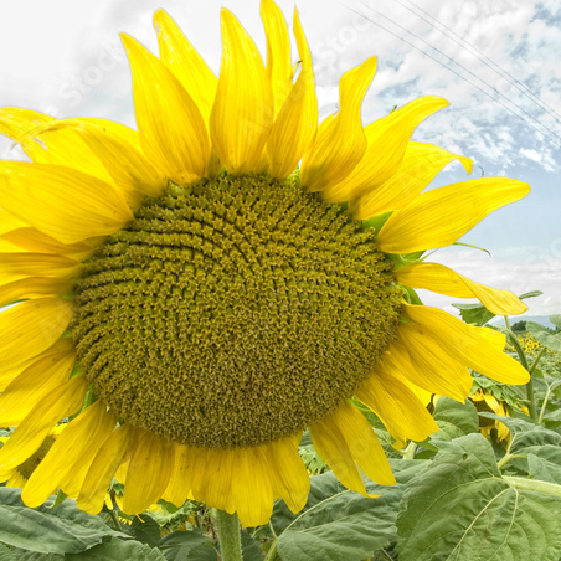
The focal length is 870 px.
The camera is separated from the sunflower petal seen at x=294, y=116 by 43.8 cm.
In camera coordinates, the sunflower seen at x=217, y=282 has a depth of 43.2 cm.
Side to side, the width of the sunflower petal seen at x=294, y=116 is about 2.1 cm.
